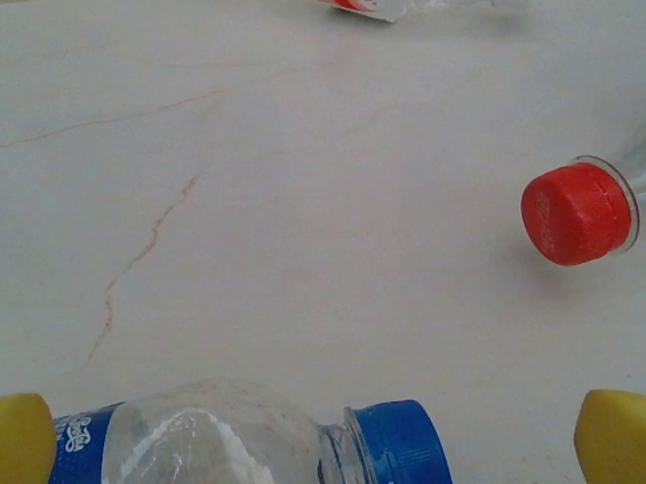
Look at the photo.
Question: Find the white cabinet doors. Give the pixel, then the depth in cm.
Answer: I can't tell, because I don't see any white cabinet doors.

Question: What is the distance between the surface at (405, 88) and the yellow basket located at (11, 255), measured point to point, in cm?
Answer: No yellow basket in view, so I can't say.

Question: How far would I have to move to get from the surface at (70, 334) to the surface at (95, 346) in a straight line, in cm?
Answer: 1.3 cm

Question: Checking: how far is the blue-capped bottle located at (236, 466) from my camera right now, in cm?
Answer: 10.8 cm

Question: Identify the one closer to the camera: the surface at (602, 215) or the surface at (325, 224).
Answer: The surface at (602, 215)

